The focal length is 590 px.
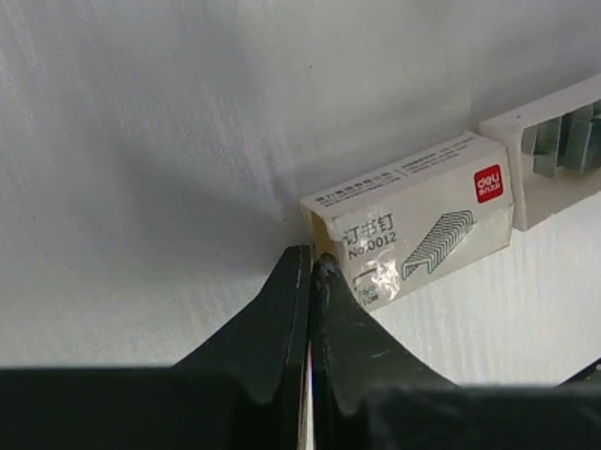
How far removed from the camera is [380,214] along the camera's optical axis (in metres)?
0.133

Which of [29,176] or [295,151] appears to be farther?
[295,151]

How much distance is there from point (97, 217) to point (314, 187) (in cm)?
5.1

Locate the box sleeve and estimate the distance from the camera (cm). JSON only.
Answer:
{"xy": [410, 234], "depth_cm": 13.8}

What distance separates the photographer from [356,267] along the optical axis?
0.134 m

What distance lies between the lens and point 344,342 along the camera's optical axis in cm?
8.9

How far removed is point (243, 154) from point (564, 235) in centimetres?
12.3

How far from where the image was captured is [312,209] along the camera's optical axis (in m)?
0.136

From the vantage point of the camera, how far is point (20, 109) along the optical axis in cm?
10.7

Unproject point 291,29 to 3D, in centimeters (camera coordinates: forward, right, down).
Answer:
(12.4, -0.2, -4.2)

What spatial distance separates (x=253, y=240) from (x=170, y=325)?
0.028 m

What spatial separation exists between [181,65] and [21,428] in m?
0.095

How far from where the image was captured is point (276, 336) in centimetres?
9.2

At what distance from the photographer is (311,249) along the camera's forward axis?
5.73 inches

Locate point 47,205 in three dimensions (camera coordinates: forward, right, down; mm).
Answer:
(117, -50, -4)

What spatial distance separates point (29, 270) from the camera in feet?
0.397

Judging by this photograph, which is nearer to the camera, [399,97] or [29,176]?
[29,176]

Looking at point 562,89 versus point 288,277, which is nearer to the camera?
point 288,277
